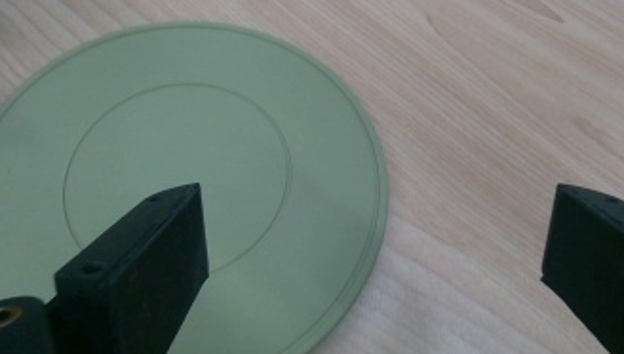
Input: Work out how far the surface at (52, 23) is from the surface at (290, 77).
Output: about 123 mm
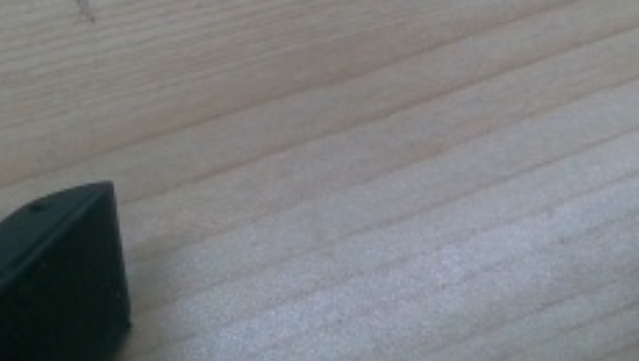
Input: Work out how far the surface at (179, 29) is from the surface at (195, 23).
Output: about 4 mm
